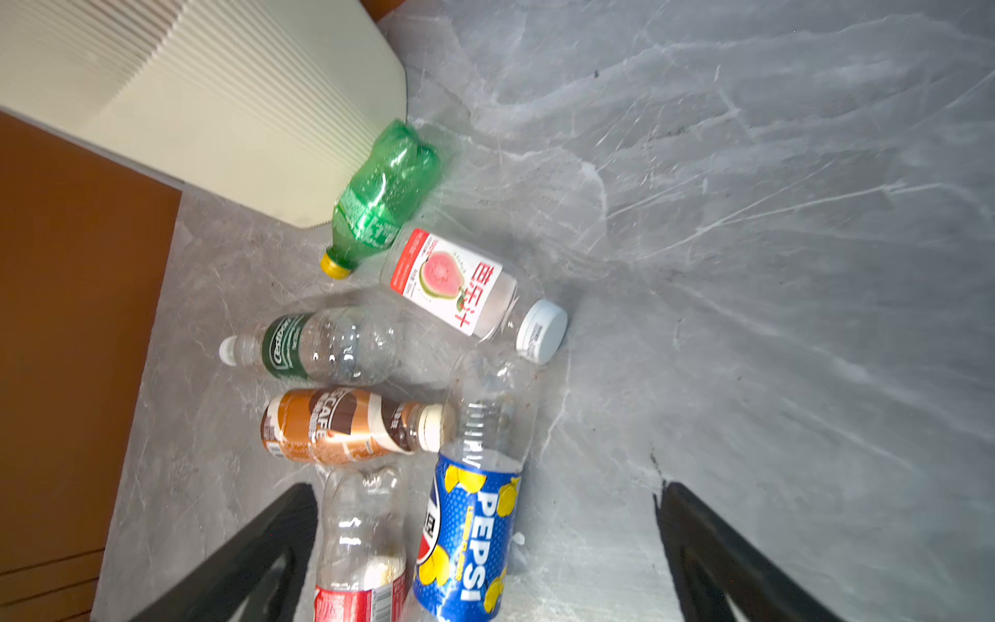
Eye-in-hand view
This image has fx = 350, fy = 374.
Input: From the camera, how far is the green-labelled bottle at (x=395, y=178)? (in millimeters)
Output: That's 311 mm.
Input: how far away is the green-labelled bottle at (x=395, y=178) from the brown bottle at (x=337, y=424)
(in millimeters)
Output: About 199 mm, straight-line.
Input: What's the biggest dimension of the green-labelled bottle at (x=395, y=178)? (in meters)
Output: About 0.156 m, I think.
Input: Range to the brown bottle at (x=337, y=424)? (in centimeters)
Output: Somewhere near 27.0 cm.
